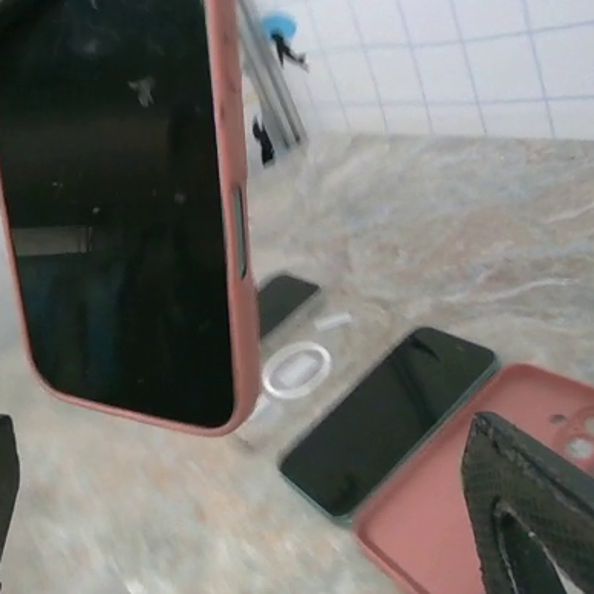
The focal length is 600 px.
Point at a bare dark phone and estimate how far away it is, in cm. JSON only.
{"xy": [392, 414], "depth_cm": 37.1}
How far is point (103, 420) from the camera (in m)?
0.51
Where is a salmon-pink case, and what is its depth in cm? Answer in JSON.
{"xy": [225, 89], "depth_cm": 12.6}
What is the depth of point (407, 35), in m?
0.68
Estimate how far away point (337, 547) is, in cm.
32.0
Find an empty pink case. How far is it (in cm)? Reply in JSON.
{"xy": [430, 502], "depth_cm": 31.5}
